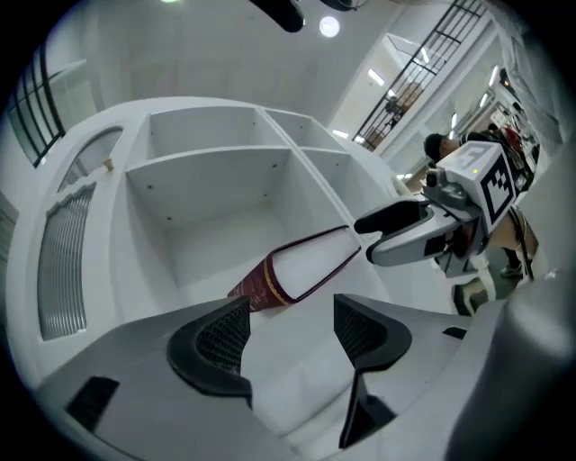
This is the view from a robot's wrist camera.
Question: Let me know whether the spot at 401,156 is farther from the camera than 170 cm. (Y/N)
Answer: Y.

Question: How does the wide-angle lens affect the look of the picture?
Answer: It makes straight edges look curved and leaves the corners dark.

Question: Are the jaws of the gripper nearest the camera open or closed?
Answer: Open

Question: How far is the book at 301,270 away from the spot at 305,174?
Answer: Approx. 27.4 cm.

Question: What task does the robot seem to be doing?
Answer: Handling a book at a shelf

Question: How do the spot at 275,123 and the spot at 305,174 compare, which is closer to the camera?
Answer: The spot at 305,174.

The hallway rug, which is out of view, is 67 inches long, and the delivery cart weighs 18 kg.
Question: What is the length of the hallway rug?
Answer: 67 inches

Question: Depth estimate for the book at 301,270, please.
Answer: Approx. 11.8 cm.

